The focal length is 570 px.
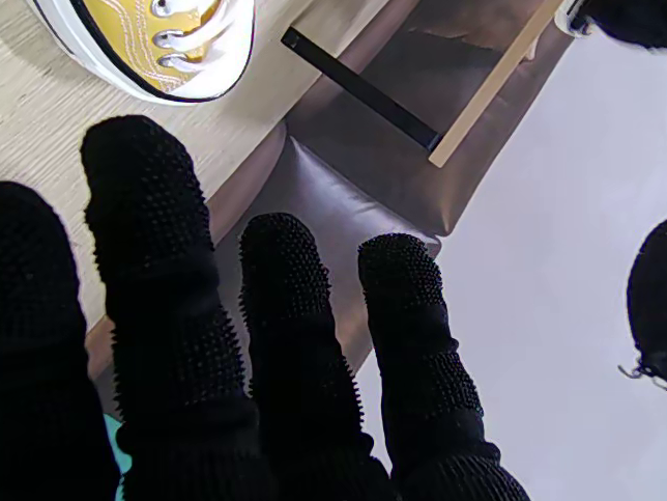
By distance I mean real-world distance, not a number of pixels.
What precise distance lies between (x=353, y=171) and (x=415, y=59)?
16.5 centimetres

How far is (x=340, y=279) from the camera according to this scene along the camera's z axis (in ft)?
1.881

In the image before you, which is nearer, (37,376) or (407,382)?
(37,376)

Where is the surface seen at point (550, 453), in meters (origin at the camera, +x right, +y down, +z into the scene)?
(0.202, 0.189, 0.534)

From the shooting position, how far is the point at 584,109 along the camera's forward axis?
25.85 inches

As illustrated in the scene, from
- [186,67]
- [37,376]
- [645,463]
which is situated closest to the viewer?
[37,376]

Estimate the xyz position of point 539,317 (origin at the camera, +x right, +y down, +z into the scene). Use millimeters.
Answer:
(203, 67, 569)

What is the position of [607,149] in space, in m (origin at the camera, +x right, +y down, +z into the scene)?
(0.305, -0.112, 0.641)

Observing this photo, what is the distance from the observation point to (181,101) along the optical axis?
0.263 metres

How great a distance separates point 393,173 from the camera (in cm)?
61.5

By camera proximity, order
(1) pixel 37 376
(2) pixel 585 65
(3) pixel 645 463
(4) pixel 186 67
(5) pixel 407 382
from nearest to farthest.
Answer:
(1) pixel 37 376 < (5) pixel 407 382 < (4) pixel 186 67 < (3) pixel 645 463 < (2) pixel 585 65

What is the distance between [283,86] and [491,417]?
37.5cm

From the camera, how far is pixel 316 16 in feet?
1.674

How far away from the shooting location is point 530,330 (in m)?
0.565

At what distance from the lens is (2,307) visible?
70 millimetres

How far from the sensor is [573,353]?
560 mm

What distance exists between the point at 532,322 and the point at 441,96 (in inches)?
10.52

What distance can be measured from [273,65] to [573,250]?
354mm

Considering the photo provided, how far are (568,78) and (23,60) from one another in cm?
61.1

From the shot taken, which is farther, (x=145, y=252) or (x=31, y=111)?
(x=31, y=111)

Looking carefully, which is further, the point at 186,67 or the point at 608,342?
the point at 608,342

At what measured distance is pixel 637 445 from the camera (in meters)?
0.536

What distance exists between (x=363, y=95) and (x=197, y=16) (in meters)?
0.271
